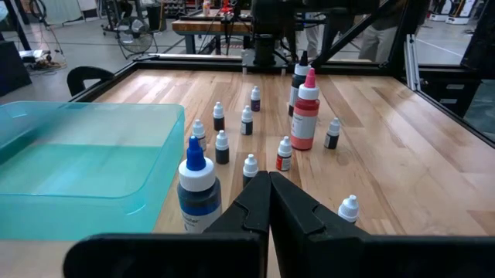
Q: Which way, rightward or leftward in the camera's view, must the white cap at pixel (349, 207) be slid to knock into the blue-capped bottle at pixel (198, 188)?
1) rightward
2) leftward
A: 2)
Q: If you number the objects in this photo along a horizontal line so that the white cap at pixel (349, 207) gets a smaller number than the blue-capped bottle at pixel (198, 188), do you start counting from the right or left?
1) left
2) right
A: 2)
Q: When painting this scene from back to front, would the red-topped bottle at pixel (306, 107) be painted after the white cap at pixel (349, 207)?
1) no
2) yes
A: 1)
Q: If the photo is trimmed a little at a time from the bottom, which of the red-topped bottle at pixel (306, 107) or the white cap at pixel (349, 207) gets cut off first?
1) the white cap
2) the red-topped bottle
A: 1)
